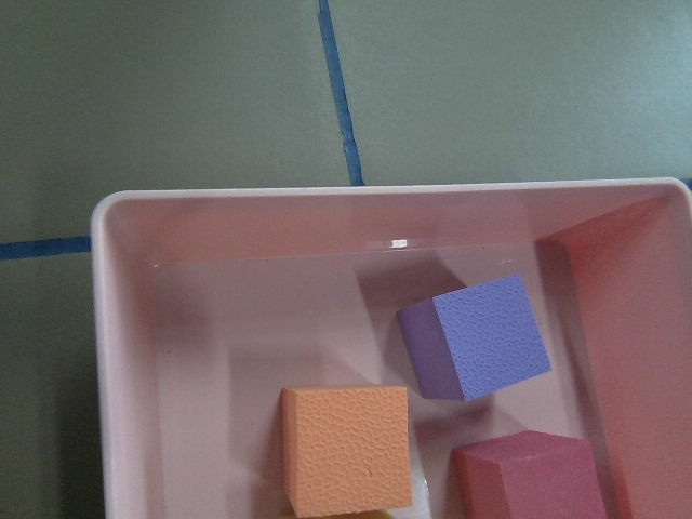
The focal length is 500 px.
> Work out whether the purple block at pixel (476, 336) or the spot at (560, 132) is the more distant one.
The spot at (560, 132)
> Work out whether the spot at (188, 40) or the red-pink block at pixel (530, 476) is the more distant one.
The spot at (188, 40)
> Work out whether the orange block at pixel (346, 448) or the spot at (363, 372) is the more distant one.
The spot at (363, 372)
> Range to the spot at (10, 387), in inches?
11.1in
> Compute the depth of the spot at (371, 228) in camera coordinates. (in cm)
30.4cm
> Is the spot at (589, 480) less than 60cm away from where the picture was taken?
Yes
